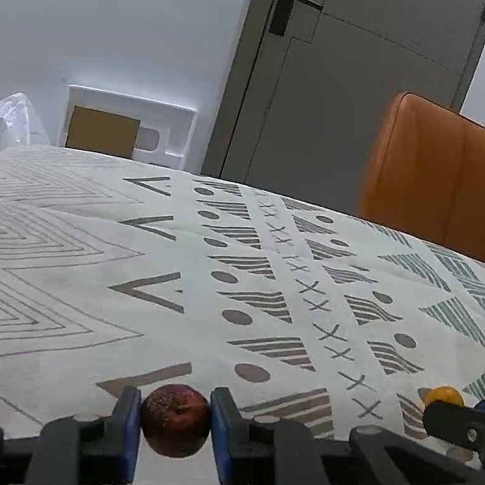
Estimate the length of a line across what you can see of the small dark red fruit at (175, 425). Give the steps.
Actual span ≈ 2.1 cm
Edge pixels: (175, 384), (175, 457)
Apparent span = 457 - 384 = 73 px
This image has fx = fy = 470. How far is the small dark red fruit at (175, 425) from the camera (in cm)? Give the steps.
Distance = focal length · actual span / apparent span = 470 · 2.1 / 73 = 13.5 cm
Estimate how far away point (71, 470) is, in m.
0.079
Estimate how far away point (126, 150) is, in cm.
159.4
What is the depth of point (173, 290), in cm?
27.9
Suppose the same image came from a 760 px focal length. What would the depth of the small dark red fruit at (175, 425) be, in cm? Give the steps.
Distance = focal length · actual span / apparent span = 760 · 2.1 / 73 = 21.9 cm
